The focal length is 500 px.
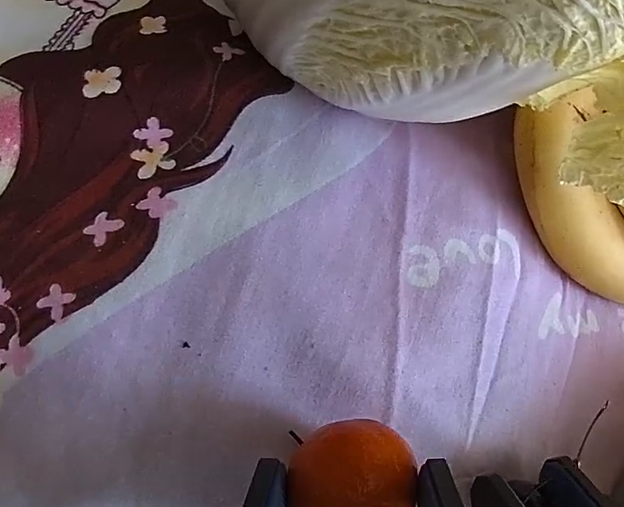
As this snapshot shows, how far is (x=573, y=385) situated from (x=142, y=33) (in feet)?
0.71

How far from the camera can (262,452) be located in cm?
13.2

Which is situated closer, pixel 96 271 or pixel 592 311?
pixel 96 271

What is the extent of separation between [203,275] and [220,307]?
10 mm

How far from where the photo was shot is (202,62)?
0.16m

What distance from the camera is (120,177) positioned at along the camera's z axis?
140 mm

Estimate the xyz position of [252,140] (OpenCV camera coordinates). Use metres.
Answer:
(-0.019, -0.037, 0.158)

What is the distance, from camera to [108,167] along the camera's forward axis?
13.9cm

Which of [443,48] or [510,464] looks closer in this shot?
[443,48]

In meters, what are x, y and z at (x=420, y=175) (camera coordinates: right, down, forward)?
(0.039, -0.029, 0.176)

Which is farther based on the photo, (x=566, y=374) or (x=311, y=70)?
(x=566, y=374)

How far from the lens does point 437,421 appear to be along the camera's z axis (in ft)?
0.50

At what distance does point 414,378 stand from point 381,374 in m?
0.01

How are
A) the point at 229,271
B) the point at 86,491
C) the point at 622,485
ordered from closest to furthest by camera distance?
the point at 86,491, the point at 229,271, the point at 622,485

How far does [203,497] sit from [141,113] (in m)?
0.12

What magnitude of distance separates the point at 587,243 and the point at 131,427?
0.18 meters

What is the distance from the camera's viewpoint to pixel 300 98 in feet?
0.56

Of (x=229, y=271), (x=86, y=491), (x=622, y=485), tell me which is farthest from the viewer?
(x=622, y=485)

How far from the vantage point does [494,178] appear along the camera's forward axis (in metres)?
0.19

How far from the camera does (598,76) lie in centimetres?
11.1

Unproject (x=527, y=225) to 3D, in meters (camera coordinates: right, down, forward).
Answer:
(0.088, -0.014, 0.191)

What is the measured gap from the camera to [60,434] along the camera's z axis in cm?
11.4

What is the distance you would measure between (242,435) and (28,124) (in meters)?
0.12
